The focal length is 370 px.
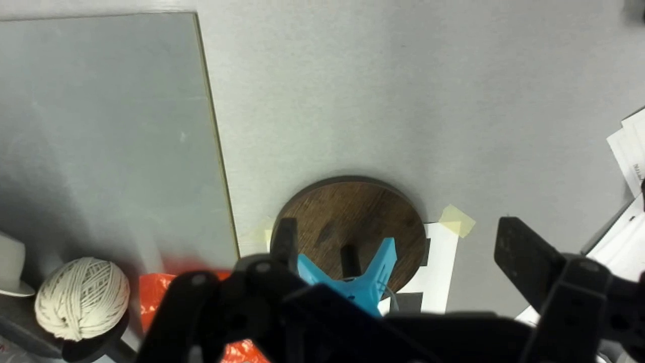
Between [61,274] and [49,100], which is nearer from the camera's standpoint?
[49,100]

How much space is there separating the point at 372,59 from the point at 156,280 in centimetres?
31.7

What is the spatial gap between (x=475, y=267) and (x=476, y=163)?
5.63 inches

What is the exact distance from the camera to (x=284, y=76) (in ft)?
1.093

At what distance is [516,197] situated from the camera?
40.2 cm

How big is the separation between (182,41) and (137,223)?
0.651ft

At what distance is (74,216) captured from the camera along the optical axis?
390mm

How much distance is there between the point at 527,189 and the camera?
1.305 ft

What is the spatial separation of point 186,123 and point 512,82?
30.8cm

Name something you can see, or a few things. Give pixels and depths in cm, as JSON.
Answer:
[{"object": "flat grey board", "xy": [116, 126], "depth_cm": 34.8}]

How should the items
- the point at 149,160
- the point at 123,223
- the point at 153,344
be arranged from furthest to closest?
the point at 123,223 > the point at 149,160 > the point at 153,344

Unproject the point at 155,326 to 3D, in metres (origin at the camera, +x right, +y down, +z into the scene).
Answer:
(-0.041, 0.035, 0.090)

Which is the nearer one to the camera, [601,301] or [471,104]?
[601,301]

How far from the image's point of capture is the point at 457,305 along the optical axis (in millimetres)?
475

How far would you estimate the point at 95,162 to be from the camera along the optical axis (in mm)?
364

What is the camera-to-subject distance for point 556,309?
8.9cm

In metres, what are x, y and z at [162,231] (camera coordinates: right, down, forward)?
(-0.175, 0.054, 0.401)

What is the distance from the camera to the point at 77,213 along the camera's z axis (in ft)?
1.275
